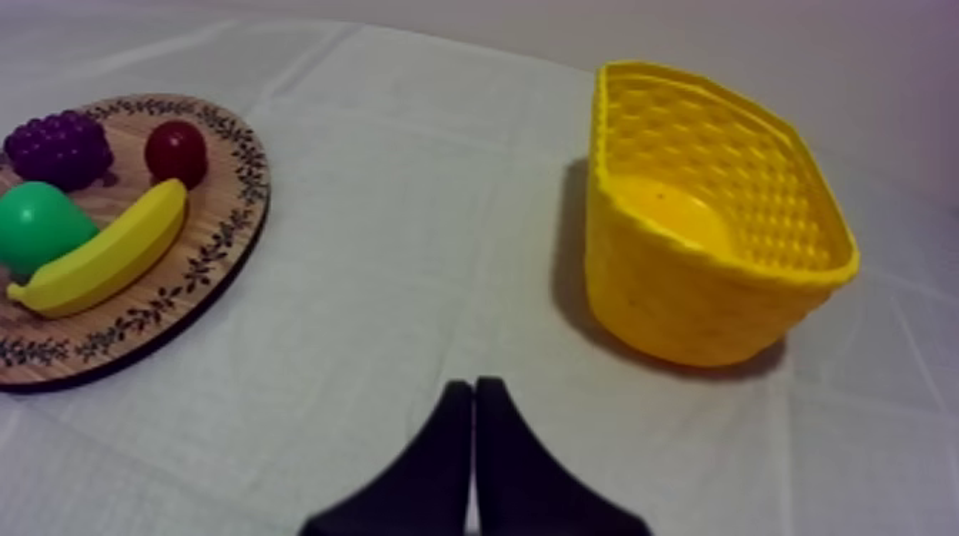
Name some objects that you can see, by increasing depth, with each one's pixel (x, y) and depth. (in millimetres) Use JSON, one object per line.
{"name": "green toy fruit", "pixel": [40, 224], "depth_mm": 255}
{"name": "yellow toy banana", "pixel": [89, 275], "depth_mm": 263}
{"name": "purple toy grapes", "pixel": [69, 150], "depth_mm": 315}
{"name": "red toy fruit", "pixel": [177, 148], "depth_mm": 339}
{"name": "round wooden plate", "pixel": [227, 211], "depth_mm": 342}
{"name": "yellow basket", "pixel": [712, 228], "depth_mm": 431}

